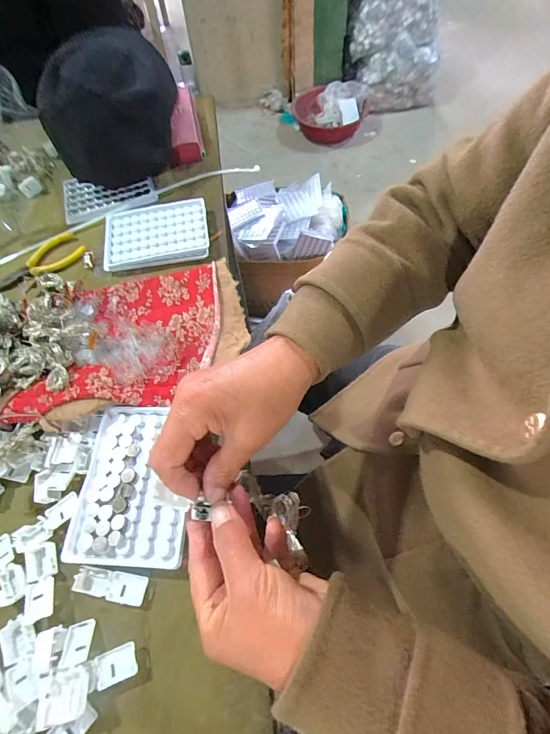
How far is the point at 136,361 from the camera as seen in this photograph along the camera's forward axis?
1.194 ft

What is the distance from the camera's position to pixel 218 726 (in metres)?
0.239

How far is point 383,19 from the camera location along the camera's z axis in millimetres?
1529

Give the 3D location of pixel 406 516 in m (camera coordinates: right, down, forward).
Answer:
(0.115, 0.130, 0.318)

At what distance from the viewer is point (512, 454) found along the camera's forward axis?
165 mm

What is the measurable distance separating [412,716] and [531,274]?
216 millimetres

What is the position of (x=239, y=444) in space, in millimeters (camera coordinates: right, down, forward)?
(-23, 51, 239)

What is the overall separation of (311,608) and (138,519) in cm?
16.1

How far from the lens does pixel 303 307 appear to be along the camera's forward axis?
0.264m

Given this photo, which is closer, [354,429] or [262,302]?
[354,429]

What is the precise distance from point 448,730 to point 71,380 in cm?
36.5

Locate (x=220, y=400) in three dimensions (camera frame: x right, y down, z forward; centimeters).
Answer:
(-3.4, 2.1, 22.9)

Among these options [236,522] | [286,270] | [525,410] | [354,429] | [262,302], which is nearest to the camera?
[525,410]

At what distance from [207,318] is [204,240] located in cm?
12.0

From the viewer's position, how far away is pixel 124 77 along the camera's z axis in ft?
1.520

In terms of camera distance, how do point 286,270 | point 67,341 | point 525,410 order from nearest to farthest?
point 525,410 → point 67,341 → point 286,270

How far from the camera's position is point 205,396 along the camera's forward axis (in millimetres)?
228

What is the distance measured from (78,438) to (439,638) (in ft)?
1.033

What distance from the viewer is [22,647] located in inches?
10.31

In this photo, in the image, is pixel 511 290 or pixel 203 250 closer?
pixel 511 290

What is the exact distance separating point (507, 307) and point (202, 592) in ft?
0.795

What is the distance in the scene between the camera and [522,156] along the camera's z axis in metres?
0.220

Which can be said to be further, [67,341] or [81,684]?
[67,341]
